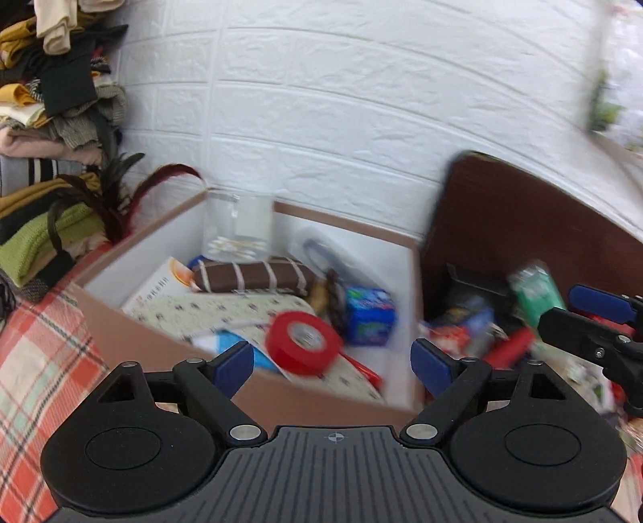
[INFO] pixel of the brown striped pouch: (251,276)
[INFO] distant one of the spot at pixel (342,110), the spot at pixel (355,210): The spot at pixel (355,210)
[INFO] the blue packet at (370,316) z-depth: 34.7 centimeters
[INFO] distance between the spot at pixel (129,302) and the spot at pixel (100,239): 24.8 centimeters
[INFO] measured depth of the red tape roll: 27.9 centimeters
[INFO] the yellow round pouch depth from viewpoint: Yellow round pouch not visible
